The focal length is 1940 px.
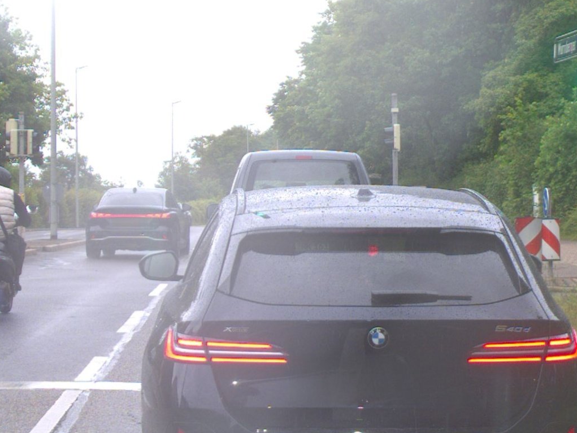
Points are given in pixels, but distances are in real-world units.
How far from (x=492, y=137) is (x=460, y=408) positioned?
55.9 metres

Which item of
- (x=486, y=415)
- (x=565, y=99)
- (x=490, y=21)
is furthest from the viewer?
(x=490, y=21)

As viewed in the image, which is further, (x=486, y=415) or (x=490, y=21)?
(x=490, y=21)

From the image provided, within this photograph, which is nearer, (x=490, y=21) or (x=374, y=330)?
(x=374, y=330)

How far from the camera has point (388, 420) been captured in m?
7.21

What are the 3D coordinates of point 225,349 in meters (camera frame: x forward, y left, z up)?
(7.26, 0.24, -0.49)

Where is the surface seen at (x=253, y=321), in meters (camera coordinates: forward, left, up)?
(7.30, 0.13, -0.39)

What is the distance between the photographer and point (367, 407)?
7.20 m

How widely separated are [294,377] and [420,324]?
51 centimetres

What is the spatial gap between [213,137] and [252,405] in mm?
1013

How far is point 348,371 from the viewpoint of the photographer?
7.24 meters

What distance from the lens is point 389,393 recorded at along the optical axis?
285 inches

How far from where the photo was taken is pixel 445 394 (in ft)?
23.7

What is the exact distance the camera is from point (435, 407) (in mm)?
7207

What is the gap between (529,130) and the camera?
53310 mm

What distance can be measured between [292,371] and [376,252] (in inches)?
21.2

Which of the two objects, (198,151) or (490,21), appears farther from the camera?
(490,21)

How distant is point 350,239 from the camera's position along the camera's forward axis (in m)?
7.26

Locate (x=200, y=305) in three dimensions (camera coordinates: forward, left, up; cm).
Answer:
(728, 33, -33)

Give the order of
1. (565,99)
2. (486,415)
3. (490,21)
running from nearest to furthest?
(486,415) < (565,99) < (490,21)

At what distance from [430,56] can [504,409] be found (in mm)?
56221

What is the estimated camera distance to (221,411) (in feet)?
23.7

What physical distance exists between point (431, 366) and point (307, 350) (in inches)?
18.6
